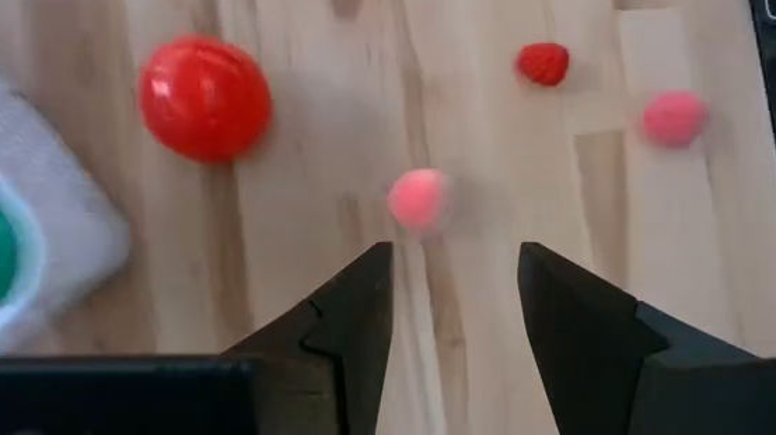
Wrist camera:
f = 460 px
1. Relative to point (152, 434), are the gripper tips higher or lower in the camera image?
higher
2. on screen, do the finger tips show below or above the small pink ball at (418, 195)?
below
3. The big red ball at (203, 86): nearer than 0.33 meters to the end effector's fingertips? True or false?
true
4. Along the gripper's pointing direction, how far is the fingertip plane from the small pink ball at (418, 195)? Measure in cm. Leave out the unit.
10.6
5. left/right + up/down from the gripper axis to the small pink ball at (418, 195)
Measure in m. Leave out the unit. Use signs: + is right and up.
[-0.013, -0.022]
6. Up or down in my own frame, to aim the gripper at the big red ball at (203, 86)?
up
